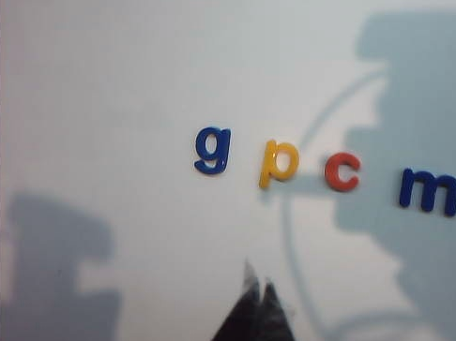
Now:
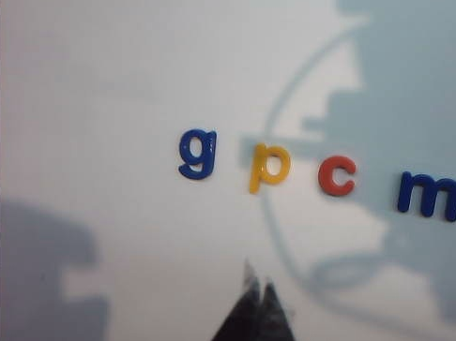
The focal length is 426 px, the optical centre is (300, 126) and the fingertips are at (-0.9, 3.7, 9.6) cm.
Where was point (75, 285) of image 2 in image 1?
[90, 277]
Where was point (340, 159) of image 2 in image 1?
[346, 156]
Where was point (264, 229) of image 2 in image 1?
[271, 222]
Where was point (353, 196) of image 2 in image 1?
[357, 191]
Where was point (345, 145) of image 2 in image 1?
[352, 145]
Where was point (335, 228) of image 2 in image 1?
[339, 222]
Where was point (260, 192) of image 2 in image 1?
[269, 187]
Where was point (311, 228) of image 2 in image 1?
[317, 222]
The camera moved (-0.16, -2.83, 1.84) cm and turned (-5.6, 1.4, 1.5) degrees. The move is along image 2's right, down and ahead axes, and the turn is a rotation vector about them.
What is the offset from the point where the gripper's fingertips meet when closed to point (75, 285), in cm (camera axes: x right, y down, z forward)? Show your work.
Match in image 1: (90, 277)
Lens distortion: small
With the camera's turn undone = (90, 277) rotated by (5.6, -1.4, -1.5) degrees = (87, 238)
Disparity in y = 238 - 285 = -47 px
Pixels from centre = 238 - 126 = 112 px
Depth = (focal length × move down - pixels from centre × move ahead) / disparity = (426 × (-2.83) - 112 × 1.84) / (-47) = (-1205.58 - 206.08) / (-47) = -1411.66 / (-47) = 30.0 cm
Right of the camera ≈ -15.7 cm
Down from the camera ≈ 11.1 cm
Offset = (right, down, depth) - fingertips = (-15.7, 11.1, 30.0) - (-0.9, 3.7, 9.6) = (-14.8, 7.4, 20.4) cm
Between the fingers? no
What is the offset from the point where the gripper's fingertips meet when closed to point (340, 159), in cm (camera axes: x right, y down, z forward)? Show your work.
Match in image 1: (346, 156)
Lens distortion: small
With the camera's turn undone = (346, 156) rotated by (5.6, -1.4, -1.5) degrees = (336, 113)
Disparity in y = 113 - 159 = -46 px
Pixels from centre = 113 - 126 = -13 px
Depth = (focal length × move down - pixels from centre × move ahead) / disparity = (426 × (-2.83) - (-13) × 1.84) / (-46) = (-1205.58 - (-23.92)) / (-46) = -1181.66 / (-46) = 25.7 cm
Right of the camera = (x - centre x) × depth / focal length = (340 - 300) × 25.7 / 426 = 2.4 cm
Down from the camera = (y - centre y) × depth / focal length = (159 - 126) × 25.7 / 426 = 2.0 cm
Offset = (right, down, depth) - fingertips = (2.4, 2.0, 25.7) - (-0.9, 3.7, 9.6) = (3.3, -1.7, 16.1) cm
Between the fingers? no
